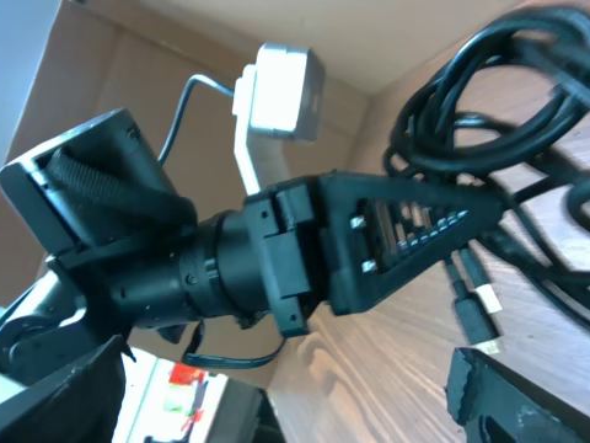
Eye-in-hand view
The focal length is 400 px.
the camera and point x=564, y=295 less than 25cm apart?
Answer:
yes
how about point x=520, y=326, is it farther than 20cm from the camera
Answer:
yes
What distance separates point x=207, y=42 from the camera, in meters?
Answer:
It's roughly 0.926m from the lens.
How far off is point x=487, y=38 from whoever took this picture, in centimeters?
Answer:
16.3cm, roughly.
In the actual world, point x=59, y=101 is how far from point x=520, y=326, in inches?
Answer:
approx 38.3in
